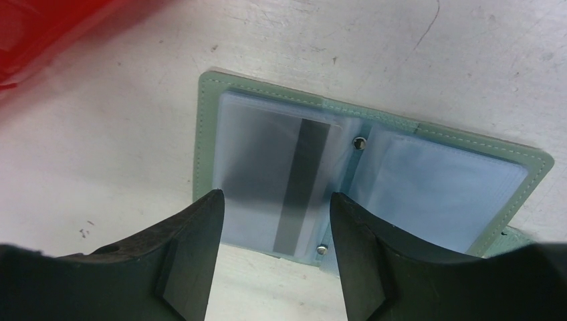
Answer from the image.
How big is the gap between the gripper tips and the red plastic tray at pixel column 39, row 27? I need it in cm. 11.7 cm
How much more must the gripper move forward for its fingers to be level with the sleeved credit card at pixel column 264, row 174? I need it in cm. 0.8 cm
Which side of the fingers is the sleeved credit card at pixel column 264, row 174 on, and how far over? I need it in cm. 0.6 cm to the left
